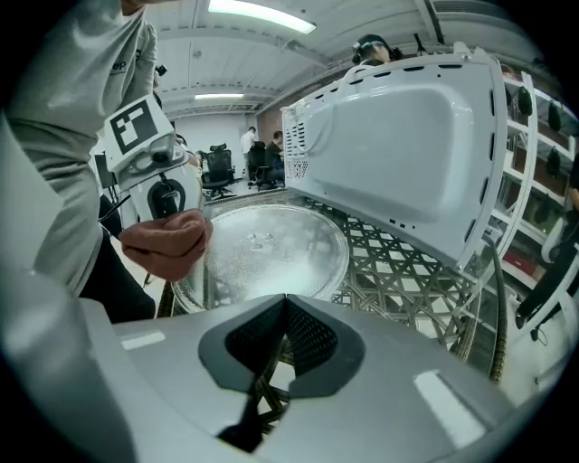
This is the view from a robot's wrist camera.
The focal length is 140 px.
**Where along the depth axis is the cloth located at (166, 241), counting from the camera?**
Somewhere near 0.101 meters.

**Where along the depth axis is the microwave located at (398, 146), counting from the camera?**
Somewhere near 0.117 meters.

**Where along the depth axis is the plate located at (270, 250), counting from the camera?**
Somewhere near 0.205 meters.

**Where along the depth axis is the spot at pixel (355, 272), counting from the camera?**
Somewhere near 0.164 meters.

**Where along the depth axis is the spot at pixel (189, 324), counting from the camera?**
Somewhere near 0.052 meters.

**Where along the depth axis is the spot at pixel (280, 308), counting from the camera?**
Somewhere near 0.097 meters.

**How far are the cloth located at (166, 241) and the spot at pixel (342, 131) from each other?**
Somewhere around 0.264 meters.

